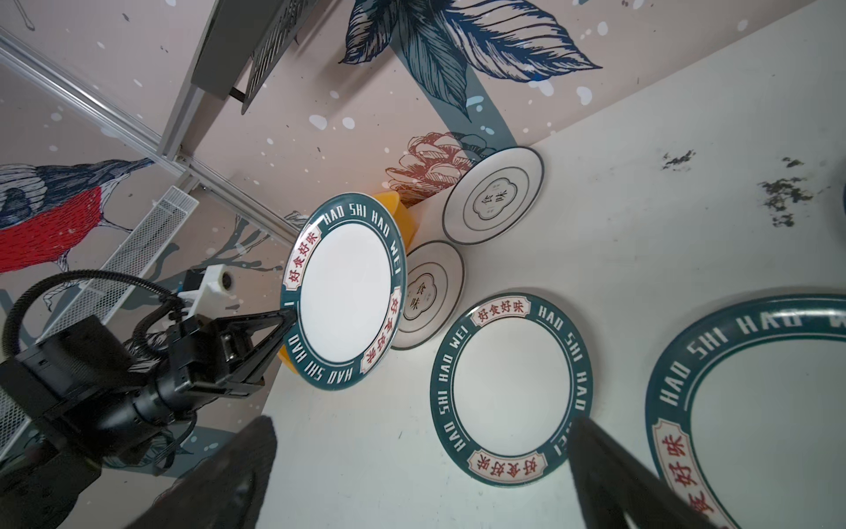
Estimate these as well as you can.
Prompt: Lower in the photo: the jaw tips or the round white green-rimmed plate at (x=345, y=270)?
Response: the jaw tips

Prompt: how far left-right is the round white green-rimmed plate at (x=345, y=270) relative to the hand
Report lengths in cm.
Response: left: 8

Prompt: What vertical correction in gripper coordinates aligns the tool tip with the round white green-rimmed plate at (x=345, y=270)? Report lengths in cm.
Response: down: 6

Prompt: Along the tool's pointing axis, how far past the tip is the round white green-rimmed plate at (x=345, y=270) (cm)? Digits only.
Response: 21

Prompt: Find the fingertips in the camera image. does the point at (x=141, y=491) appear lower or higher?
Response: lower

